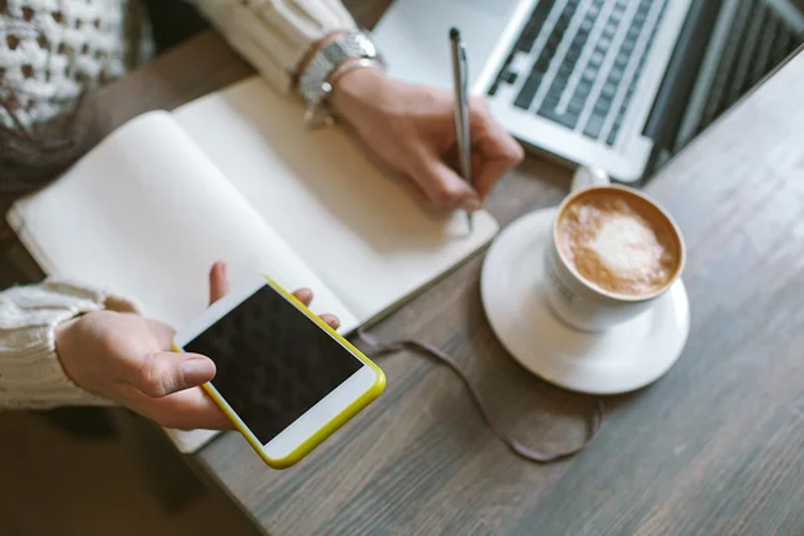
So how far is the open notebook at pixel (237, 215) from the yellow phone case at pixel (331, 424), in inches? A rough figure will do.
7 in
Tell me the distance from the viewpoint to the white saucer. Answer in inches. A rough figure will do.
22 in
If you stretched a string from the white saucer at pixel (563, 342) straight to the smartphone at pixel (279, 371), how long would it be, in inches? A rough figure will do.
7 in
